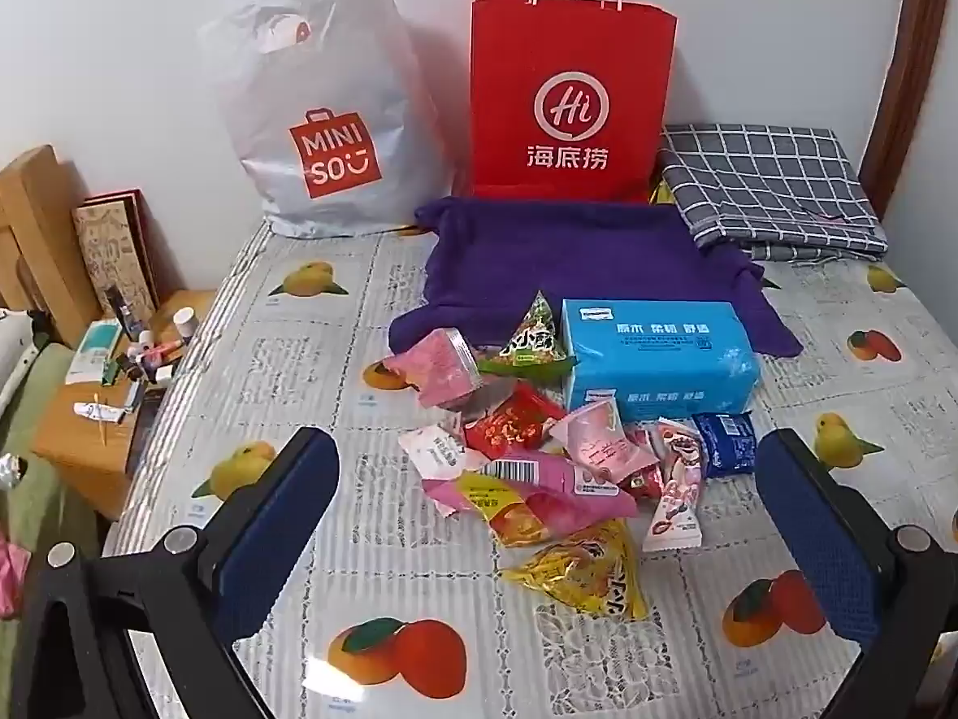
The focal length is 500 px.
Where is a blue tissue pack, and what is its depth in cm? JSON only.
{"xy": [667, 357], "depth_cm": 37.5}
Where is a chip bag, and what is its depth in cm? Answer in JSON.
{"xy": [536, 354], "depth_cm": 36.7}
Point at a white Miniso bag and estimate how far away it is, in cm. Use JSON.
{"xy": [314, 75], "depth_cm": 43.0}
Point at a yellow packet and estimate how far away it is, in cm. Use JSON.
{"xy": [590, 570], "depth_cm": 24.8}
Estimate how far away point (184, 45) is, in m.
0.503
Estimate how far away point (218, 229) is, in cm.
68.8
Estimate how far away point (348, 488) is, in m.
0.320
